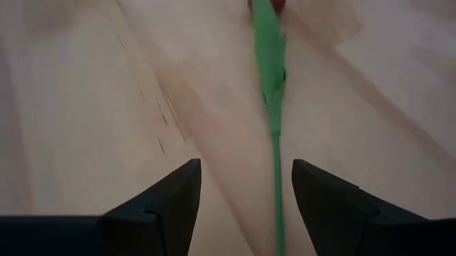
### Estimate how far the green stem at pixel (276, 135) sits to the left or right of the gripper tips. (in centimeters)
For the green stem at pixel (276, 135): 2.1 centimeters right.

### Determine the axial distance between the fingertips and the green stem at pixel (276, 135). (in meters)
0.050 meters along the approach axis.

